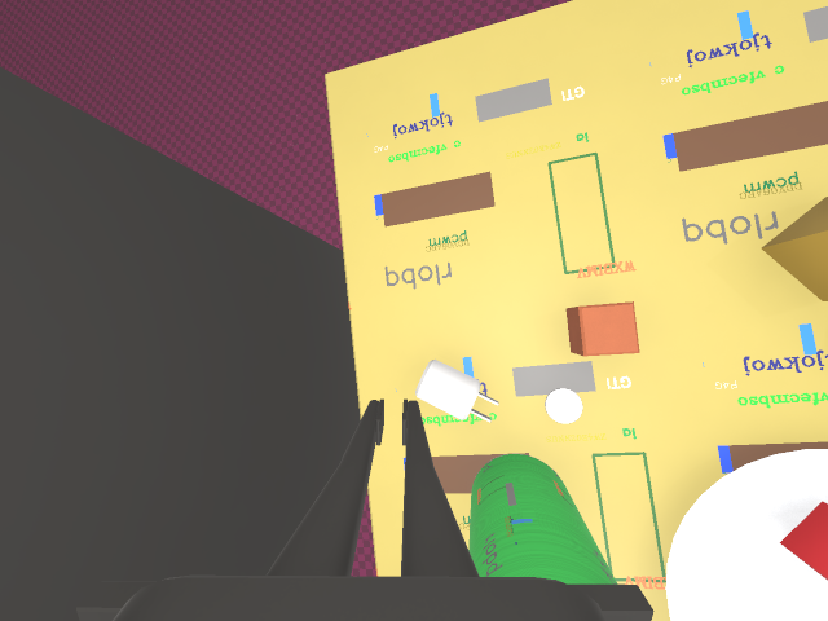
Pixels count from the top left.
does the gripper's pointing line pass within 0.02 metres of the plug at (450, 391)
No.
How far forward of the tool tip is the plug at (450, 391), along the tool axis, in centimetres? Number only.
4.4
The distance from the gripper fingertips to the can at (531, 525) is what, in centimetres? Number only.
8.1
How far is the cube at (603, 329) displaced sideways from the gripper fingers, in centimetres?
right by 12.4
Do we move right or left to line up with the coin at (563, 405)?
right
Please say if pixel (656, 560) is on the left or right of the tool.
right
